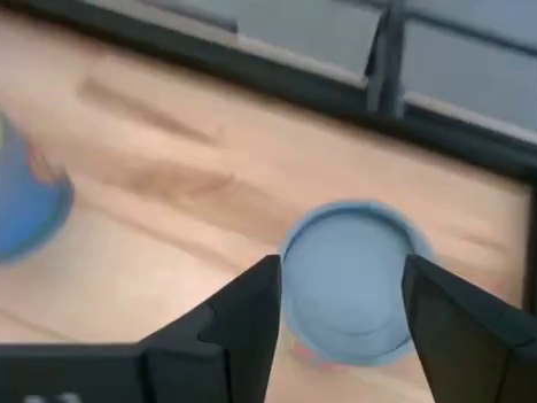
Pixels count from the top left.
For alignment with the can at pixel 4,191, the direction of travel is left.
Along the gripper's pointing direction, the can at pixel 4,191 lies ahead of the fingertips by 6.3 cm.
